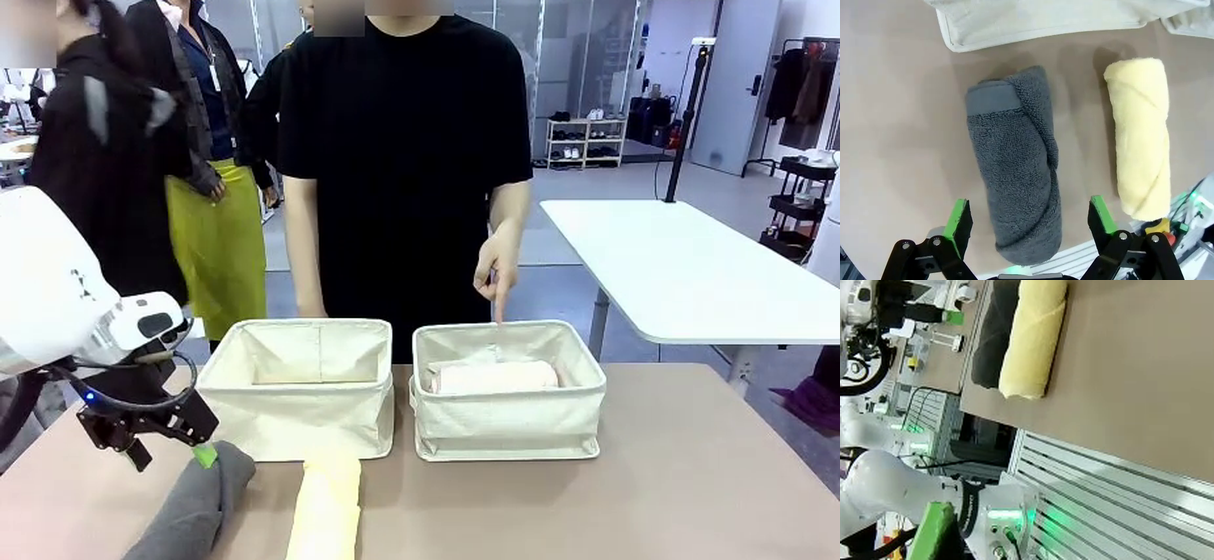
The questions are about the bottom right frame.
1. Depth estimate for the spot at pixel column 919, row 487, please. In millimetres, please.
About 1008 mm.
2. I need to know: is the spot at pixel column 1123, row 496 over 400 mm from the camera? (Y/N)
Y.
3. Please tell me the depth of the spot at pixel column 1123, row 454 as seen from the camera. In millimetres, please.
About 580 mm.
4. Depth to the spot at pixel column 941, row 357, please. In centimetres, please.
About 238.9 cm.
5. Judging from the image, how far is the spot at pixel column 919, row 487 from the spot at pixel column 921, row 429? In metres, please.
About 1.348 m.
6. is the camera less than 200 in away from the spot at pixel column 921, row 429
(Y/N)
Y.
